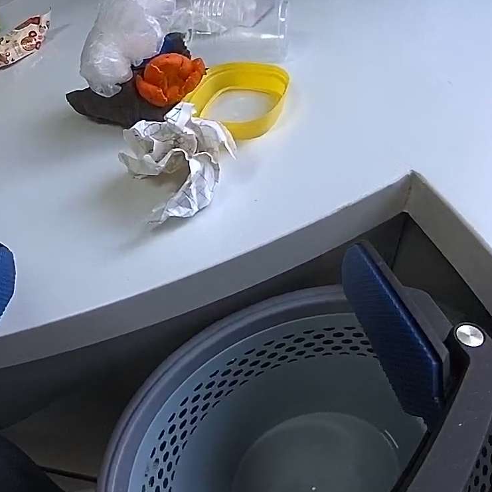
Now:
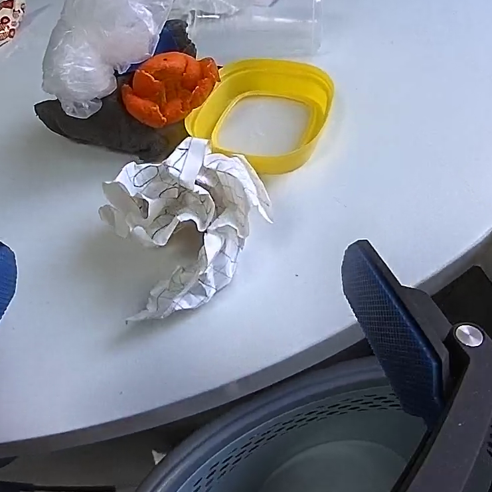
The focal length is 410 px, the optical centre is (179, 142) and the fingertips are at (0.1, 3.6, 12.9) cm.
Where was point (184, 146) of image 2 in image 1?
[178, 107]
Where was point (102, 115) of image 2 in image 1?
[121, 96]
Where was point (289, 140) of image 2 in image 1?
[255, 116]
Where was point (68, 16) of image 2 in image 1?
[100, 23]
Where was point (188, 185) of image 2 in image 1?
[180, 129]
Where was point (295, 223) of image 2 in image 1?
[257, 167]
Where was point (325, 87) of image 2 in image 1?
[284, 82]
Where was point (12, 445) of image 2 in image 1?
[43, 330]
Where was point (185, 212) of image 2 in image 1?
[177, 148]
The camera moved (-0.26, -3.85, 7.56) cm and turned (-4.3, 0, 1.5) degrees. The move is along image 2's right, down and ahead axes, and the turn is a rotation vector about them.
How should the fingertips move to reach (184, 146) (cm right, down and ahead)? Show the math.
Same point in image 1: (178, 107)
Lens distortion: small
Corrected for the turn = (178, 107) rotated by (4.3, 0, -1.5) degrees = (177, 76)
Disparity in y = 76 - 146 = -70 px
Pixels from centre = 76 - 142 = -66 px
Depth = (focal length * move down - pixels from centre * move ahead) / disparity = (410 * (-3.85) - (-66) * 7.56) / (-70) = (-1578.5 - (-498.96)) / (-70) = -1079.54 / (-70) = 15.4 cm
Right of the camera = (x - centre x) * depth / focal length = (184 - 179) * 15.4 / 410 = 0.2 cm
Down from the camera = (y - centre y) * depth / focal length = (146 - 142) * 15.4 / 410 = 0.2 cm
From the fingertips = (right, down, depth) - fingertips = (0.2, 0.2, 15.4) - (0.1, 3.6, 12.9) = (0.1, -3.4, 2.5) cm
Between the fingers? no
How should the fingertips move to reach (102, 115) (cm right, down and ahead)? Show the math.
Same point in image 1: (121, 96)
Lens distortion: small
Corrected for the turn = (121, 96) rotated by (4.3, 0, -1.5) degrees = (119, 66)
Disparity in y = 66 - 115 = -49 px
Pixels from centre = 66 - 142 = -76 px
Depth = (focal length * move down - pixels from centre * move ahead) / disparity = (410 * (-3.85) - (-76) * 7.56) / (-49) = (-1578.5 - (-574.56)) / (-49) = -1003.94 / (-49) = 20.5 cm
Right of the camera = (x - centre x) * depth / focal length = (102 - 179) * 20.5 / 410 = -3.9 cm
Down from the camera = (y - centre y) * depth / focal length = (115 - 142) * 20.5 / 410 = -1.4 cm
From the fingertips = (right, down, depth) - fingertips = (-3.9, -1.4, 20.5) - (0.1, 3.6, 12.9) = (-4.0, -5.0, 7.6) cm
Between the fingers? no
